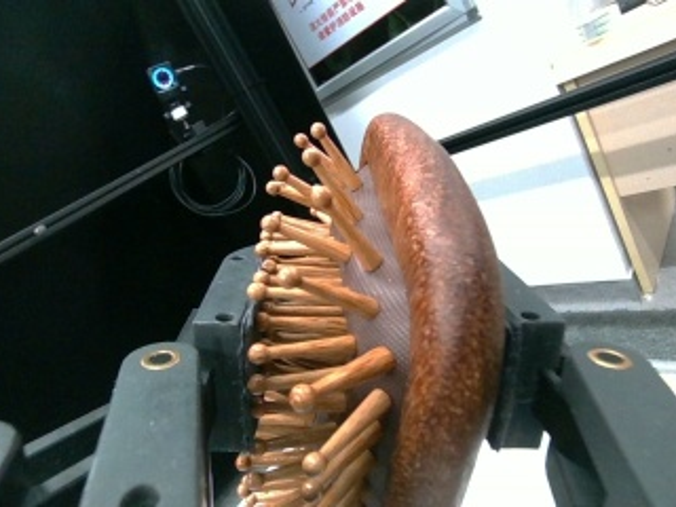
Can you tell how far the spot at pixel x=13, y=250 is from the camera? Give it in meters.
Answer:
0.994
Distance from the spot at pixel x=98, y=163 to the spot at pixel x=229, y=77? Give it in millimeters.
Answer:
453
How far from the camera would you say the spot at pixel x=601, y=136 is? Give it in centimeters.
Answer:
120.2
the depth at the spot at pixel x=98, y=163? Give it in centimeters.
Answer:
119.1
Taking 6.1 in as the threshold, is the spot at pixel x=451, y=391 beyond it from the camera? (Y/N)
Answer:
N
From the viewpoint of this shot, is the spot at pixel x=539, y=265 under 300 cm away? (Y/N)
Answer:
Y
